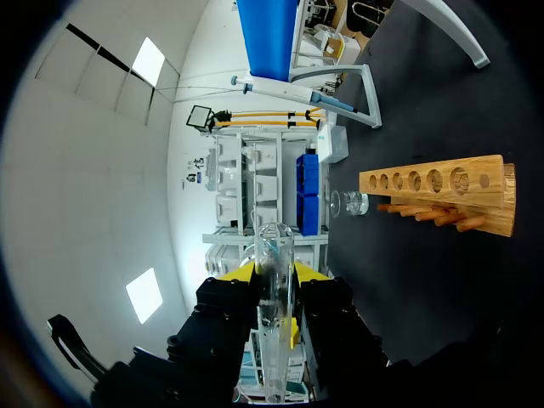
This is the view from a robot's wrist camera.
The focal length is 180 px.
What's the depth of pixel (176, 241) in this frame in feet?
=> 8.0 ft
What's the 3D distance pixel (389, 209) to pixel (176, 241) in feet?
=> 9.5 ft
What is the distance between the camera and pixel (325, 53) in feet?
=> 5.2 ft
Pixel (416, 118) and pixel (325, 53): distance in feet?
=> 7.1 ft
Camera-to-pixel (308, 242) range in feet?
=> 6.2 ft
